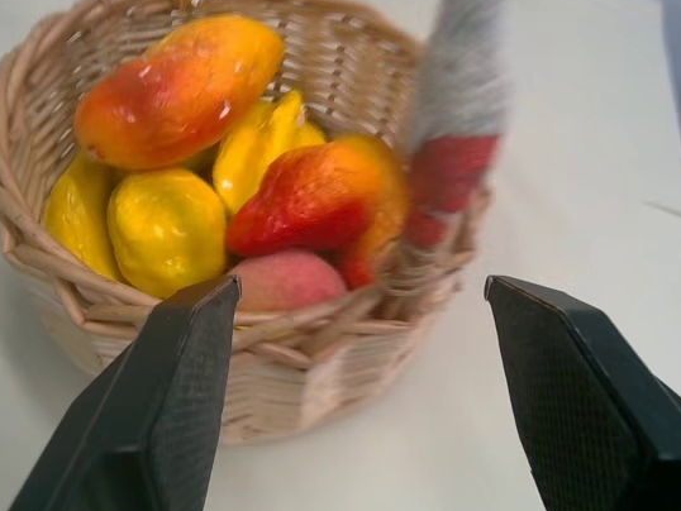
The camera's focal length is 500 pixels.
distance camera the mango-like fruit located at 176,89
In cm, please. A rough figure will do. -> 20 centimetres
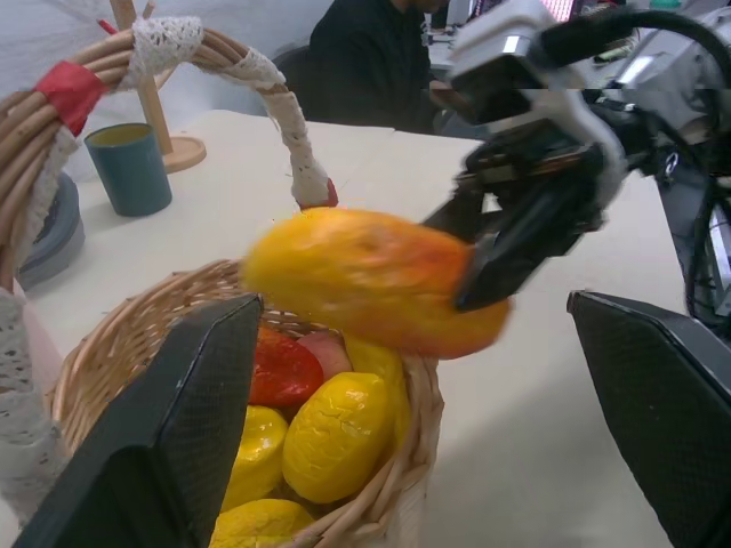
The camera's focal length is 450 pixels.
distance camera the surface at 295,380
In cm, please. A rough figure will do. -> 29 centimetres
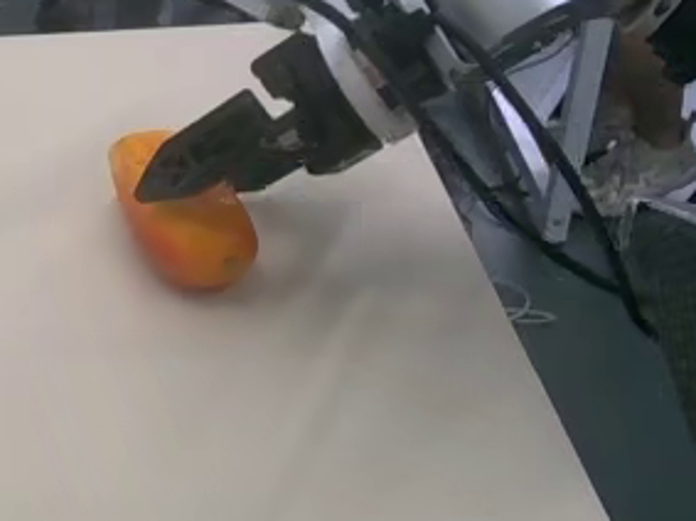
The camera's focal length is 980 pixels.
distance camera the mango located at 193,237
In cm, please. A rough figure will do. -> 46 centimetres
